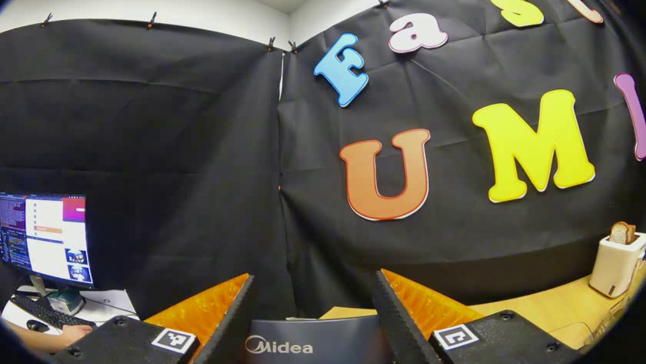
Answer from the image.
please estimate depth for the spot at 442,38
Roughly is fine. 61cm
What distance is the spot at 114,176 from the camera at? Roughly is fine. 60cm
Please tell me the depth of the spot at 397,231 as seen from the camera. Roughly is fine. 66cm
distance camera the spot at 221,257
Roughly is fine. 75cm
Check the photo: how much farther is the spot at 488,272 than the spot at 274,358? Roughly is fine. 40cm
